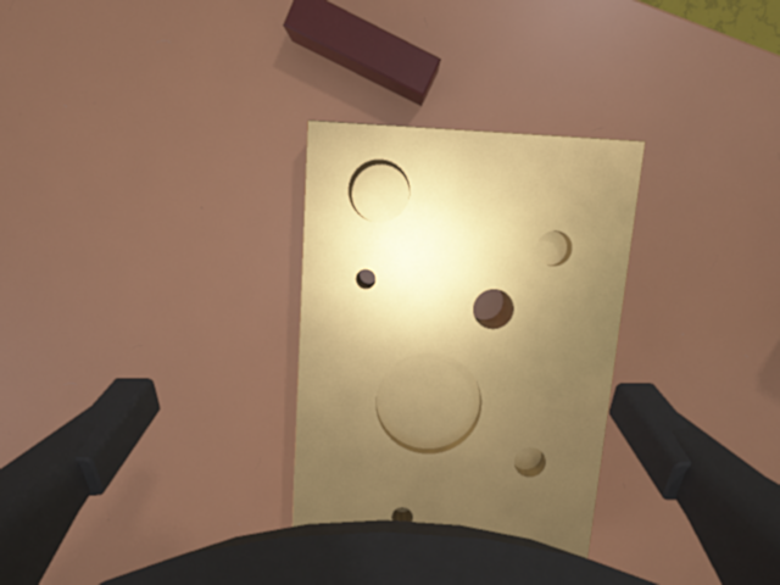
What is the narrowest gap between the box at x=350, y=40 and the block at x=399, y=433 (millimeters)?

13

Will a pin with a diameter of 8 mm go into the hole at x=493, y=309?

Yes

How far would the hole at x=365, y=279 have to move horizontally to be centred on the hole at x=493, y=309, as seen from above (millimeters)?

55

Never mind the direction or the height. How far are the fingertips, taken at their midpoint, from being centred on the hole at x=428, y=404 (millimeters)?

39

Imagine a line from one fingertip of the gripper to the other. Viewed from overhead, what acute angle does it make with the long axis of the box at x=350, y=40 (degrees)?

25

